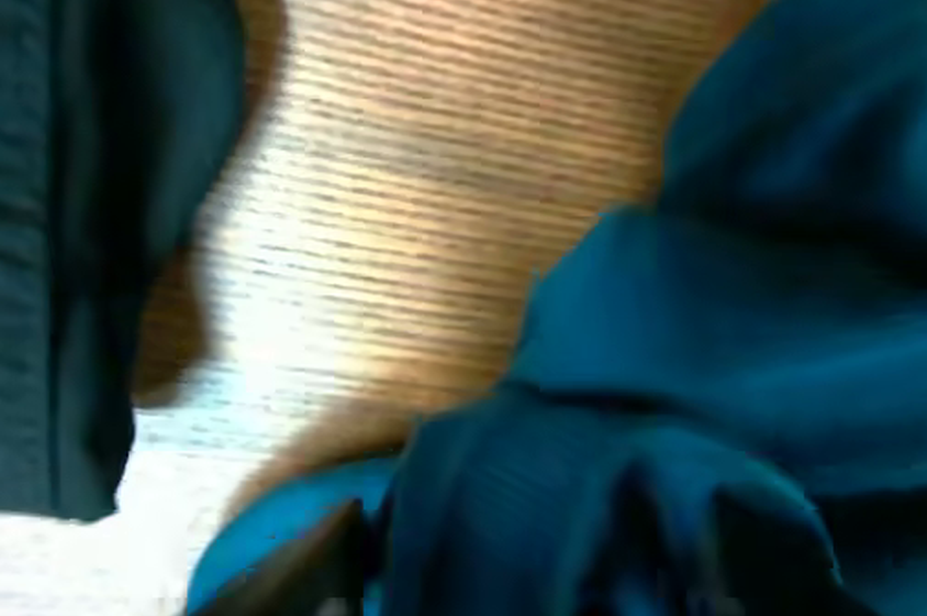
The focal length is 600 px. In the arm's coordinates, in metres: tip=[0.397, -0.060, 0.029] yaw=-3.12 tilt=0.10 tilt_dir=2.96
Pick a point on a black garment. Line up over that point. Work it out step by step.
Black garment: pixel (96, 63)
Going straight down, the gripper lands at: (520, 382)
Offset right in the image ≈ -0.055 m
Offset up in the image ≈ 0.066 m
Image right, in the arm's axes = (cos(yaw), sin(yaw)) = (cos(-3.12), sin(-3.12)) = (-1.000, -0.022)
Image up, in the arm's axes = (-sin(yaw), cos(yaw)) = (0.022, -1.000)
Move = offset right × image right + offset up × image up = -0.055 × (-1.000, -0.022) + 0.066 × (0.022, -1.000) = (0.056, -0.065) m
New position = tip + move = (0.397, -0.060) + (0.056, -0.065) = (0.453, -0.125) m
Length of the move = √(0.056² + (-0.065)²) = 0.086 m
Lined up to begin with (within 0.02 m)? 0.086 ≥ 0.02, so no
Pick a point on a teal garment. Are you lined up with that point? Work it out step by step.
Teal garment: pixel (819, 347)
Going straight down, the gripper lands at: (520, 382)
Offset right in the image ≈ 0.039 m
Offset up in the image ≈ 0.032 m
Image right, in the arm's axes = (cos(yaw), sin(yaw)) = (cos(-3.12), sin(-3.12)) = (-1.000, -0.022)
Image up, in the arm's axes = (-sin(yaw), cos(yaw)) = (0.022, -1.000)
Move = offset right × image right + offset up × image up = 0.039 × (-1.000, -0.022) + 0.032 × (0.022, -1.000) = (-0.038, -0.033) m
New position = tip + move = (0.397, -0.060) + (-0.038, -0.033) = (0.359, -0.093) m
Length of the move = √((-0.038)² + (-0.033)²) = 0.050 m
Lined up (within 0.02 m)? 0.050 ≥ 0.02, so no
